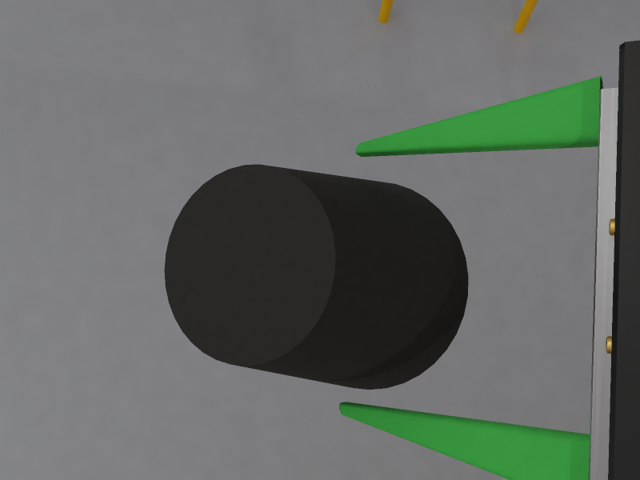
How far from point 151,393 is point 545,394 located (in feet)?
2.582

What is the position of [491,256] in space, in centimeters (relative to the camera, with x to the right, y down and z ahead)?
(38.6, 3.7, 158.3)

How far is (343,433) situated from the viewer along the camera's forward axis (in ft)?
4.440

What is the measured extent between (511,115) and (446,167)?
1488 mm

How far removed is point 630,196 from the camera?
200mm

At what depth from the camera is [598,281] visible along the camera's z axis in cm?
21.1

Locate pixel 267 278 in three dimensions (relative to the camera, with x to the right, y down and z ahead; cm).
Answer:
(-1.6, 1.2, 21.3)

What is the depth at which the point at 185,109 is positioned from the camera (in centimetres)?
169.6

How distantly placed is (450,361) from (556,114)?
1.275m

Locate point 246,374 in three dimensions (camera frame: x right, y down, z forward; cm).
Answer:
(-14.4, 26.6, 139.0)

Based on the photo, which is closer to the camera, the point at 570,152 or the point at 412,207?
the point at 412,207

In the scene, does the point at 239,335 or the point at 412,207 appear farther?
the point at 412,207

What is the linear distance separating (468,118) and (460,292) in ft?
0.239

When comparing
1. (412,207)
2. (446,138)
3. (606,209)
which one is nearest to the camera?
(606,209)

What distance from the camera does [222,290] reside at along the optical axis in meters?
0.220

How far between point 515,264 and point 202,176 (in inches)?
28.91

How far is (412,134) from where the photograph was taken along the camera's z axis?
245 mm

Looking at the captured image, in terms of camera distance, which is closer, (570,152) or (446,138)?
(446,138)

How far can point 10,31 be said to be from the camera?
69.22 inches

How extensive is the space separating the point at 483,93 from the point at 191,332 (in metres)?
1.715

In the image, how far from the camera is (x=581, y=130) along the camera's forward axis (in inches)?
8.61

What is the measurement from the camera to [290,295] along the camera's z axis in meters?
0.209

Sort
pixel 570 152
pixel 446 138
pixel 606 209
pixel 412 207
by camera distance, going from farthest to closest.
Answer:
pixel 570 152 > pixel 412 207 > pixel 446 138 > pixel 606 209
